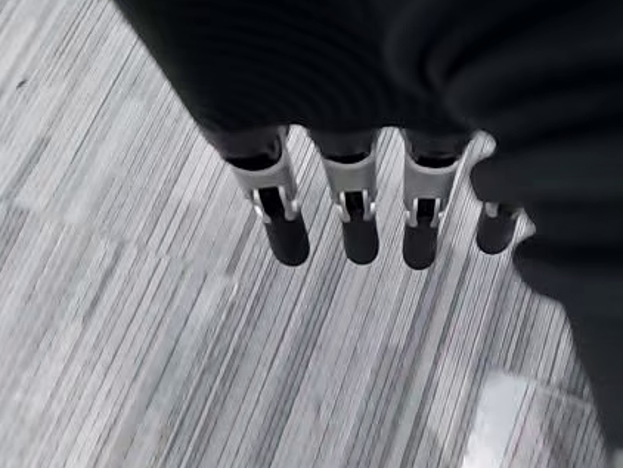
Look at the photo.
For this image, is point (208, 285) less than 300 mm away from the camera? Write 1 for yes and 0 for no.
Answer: 0
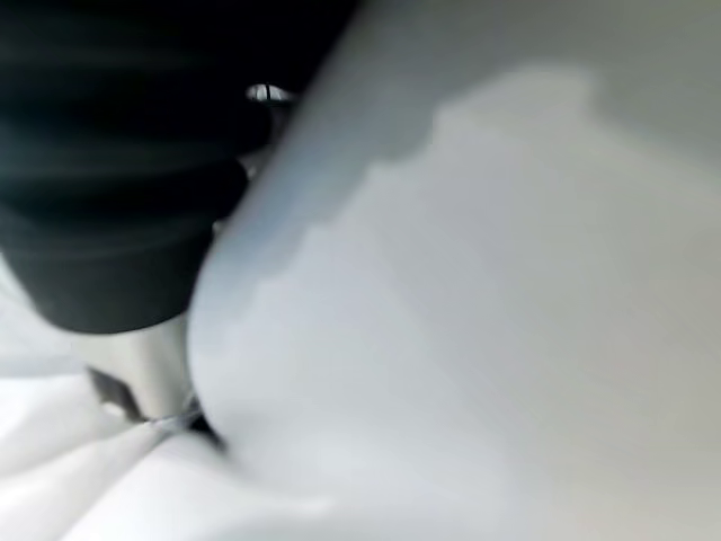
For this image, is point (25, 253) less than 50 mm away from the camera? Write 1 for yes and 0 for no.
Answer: 0
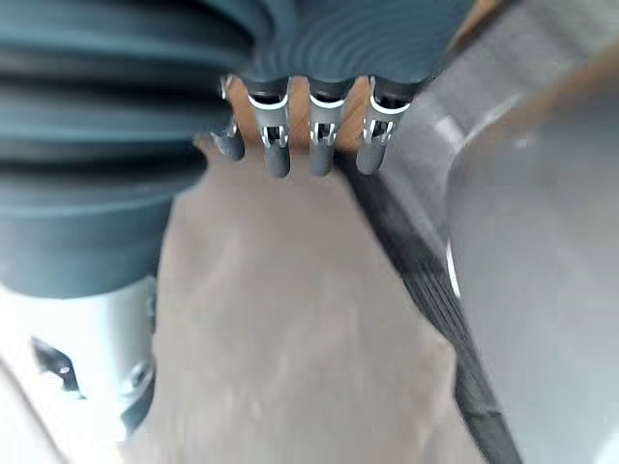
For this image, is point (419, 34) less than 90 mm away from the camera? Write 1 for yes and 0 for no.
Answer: 1
